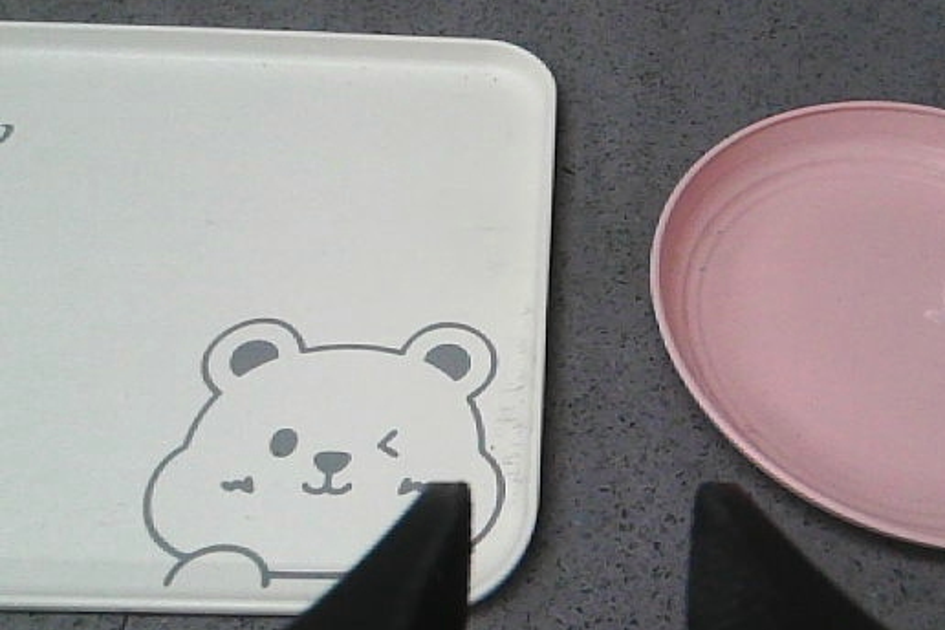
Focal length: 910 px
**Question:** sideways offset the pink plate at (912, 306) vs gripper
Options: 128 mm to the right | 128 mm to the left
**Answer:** 128 mm to the right

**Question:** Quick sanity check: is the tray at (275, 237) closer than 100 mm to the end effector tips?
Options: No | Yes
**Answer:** No

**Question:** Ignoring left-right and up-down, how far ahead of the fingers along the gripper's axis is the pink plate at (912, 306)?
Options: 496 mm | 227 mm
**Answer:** 227 mm

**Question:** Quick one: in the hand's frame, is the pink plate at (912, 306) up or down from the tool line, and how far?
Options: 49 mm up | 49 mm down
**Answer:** 49 mm down

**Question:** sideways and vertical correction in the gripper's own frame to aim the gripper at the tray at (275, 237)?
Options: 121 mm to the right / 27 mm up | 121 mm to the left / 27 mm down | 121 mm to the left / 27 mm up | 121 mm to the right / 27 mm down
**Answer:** 121 mm to the left / 27 mm down

